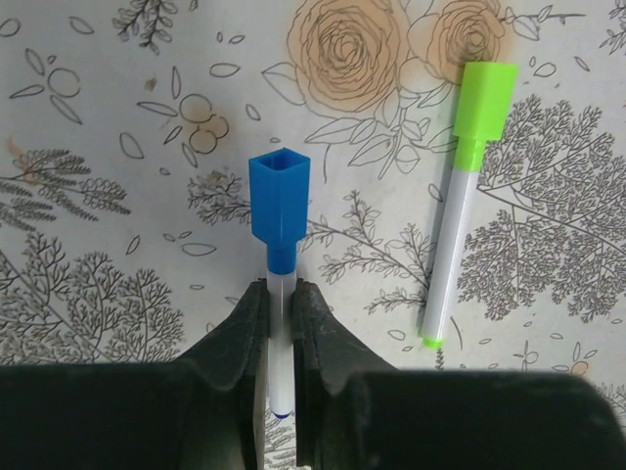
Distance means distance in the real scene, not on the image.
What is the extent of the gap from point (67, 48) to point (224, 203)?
62 mm

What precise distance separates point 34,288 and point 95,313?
0.02m

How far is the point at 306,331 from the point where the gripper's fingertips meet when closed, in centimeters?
5.5

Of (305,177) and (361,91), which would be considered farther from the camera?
(361,91)

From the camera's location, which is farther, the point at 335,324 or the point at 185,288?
the point at 185,288

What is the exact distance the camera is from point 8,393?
0.03m

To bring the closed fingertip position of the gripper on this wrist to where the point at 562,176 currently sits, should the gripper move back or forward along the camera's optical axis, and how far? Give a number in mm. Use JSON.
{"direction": "forward", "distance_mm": 21}

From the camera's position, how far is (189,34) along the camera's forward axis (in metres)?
0.12

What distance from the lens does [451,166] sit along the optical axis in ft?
0.51

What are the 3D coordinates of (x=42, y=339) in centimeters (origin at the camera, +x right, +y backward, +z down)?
(-9.1, -13.6, 3.5)

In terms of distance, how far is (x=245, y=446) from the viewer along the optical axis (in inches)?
2.57

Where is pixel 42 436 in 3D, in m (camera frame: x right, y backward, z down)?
(-0.020, -0.029, 0.015)

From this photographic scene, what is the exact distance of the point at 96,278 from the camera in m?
0.13

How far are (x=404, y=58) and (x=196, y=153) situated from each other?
0.242ft

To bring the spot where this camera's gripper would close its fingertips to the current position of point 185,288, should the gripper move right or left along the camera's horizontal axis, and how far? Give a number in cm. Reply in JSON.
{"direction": "left", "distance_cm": 3.5}

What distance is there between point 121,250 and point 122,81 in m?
0.05

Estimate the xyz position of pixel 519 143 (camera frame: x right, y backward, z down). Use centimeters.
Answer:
(7.7, -16.0, -3.4)

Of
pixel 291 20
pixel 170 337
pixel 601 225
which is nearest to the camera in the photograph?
pixel 291 20

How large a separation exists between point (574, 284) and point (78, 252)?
0.656 feet

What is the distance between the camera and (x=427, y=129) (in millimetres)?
148

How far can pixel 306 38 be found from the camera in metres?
0.13

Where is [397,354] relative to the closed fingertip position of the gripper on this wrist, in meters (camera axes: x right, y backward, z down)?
(0.045, -0.028, 0.030)

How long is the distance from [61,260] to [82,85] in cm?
5.5

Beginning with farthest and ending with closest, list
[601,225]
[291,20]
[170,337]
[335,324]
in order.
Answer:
1. [601,225]
2. [170,337]
3. [291,20]
4. [335,324]

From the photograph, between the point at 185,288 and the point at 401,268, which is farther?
the point at 401,268

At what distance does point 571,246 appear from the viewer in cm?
18.2

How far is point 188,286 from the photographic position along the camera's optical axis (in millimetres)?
144
